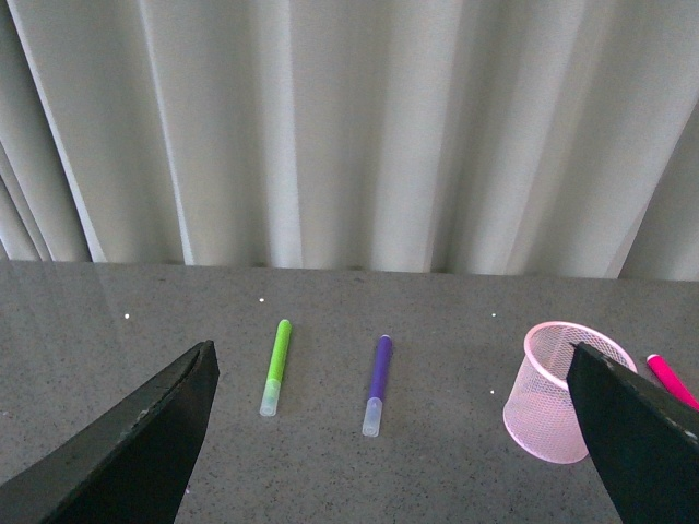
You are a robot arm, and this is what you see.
Operator: Let me know whether the point at (244, 442) is farther from the camera than 20 inches.
Robot: No
Operator: Let me know whether the point at (613, 357) is farther from the camera than 37 inches.
Robot: No
Operator: Let me know whether the point at (652, 302) is farther from the camera than 10 inches.
Robot: Yes
